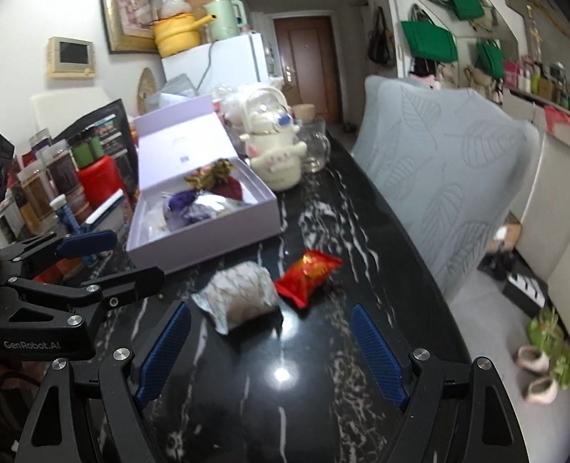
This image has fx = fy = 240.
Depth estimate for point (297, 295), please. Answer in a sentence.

The z-distance from the camera to point (297, 295) is 24.8 cm.

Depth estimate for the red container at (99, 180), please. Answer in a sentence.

The z-distance from the camera to the red container at (99, 180) is 39.0 cm.

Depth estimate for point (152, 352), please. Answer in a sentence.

The z-distance from the camera to point (152, 352) is 7.1 cm.

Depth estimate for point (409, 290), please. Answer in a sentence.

The z-distance from the camera to point (409, 290) is 24.5 cm.

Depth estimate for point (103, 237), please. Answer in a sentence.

The z-distance from the camera to point (103, 237) is 16.7 cm.

